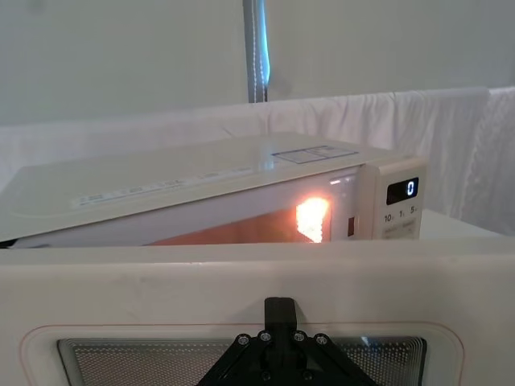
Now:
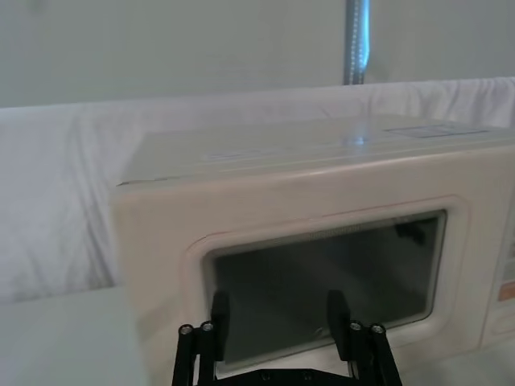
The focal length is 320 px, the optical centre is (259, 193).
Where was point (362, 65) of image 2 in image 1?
[264, 81]
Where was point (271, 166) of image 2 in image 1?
[143, 210]
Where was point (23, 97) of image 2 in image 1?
out of view
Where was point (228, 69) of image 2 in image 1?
[128, 87]
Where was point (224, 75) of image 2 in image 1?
[124, 93]
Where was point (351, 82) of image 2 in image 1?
[255, 97]
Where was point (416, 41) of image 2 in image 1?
[312, 58]
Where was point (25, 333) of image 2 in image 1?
out of view
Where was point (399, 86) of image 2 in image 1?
[295, 103]
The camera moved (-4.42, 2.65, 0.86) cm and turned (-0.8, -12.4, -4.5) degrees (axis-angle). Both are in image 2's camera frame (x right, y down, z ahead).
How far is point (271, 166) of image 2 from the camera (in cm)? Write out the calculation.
Match in image 1: (143, 210)
Lens distortion: small
Corrected for the turn = (143, 210) rotated by (0.8, 12.4, 4.5) degrees = (216, 199)
Shift in x = 216 - 271 = -55 px
Pixels from centre = 216 - 259 = -43 px
Depth = (focal length * move right - pixels from centre * move ahead) / shift = (320 * (-4.42) - (-43) * 0.86) / (-55) = (-1414.4 - (-36.98)) / (-55) = -1377.42 / (-55) = 25.0 cm
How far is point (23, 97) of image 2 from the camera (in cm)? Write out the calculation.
Match in image 1: out of view, so can't triangulate
Depth by eye ≈ 70.1 cm
